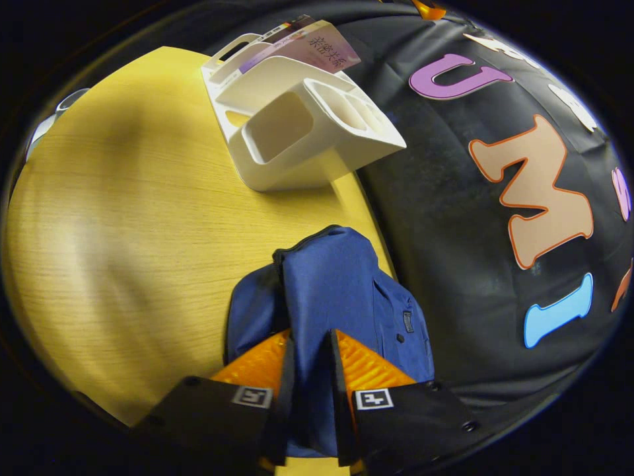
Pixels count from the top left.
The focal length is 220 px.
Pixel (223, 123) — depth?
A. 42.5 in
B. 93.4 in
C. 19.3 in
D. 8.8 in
D. 8.8 in
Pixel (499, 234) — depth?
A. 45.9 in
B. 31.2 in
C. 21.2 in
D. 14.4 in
D. 14.4 in
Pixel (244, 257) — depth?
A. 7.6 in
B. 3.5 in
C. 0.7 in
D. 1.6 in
A. 7.6 in
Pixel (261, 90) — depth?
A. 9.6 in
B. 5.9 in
A. 9.6 in
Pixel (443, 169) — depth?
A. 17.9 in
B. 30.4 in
A. 17.9 in
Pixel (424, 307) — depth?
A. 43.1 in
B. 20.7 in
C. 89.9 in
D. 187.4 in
B. 20.7 in
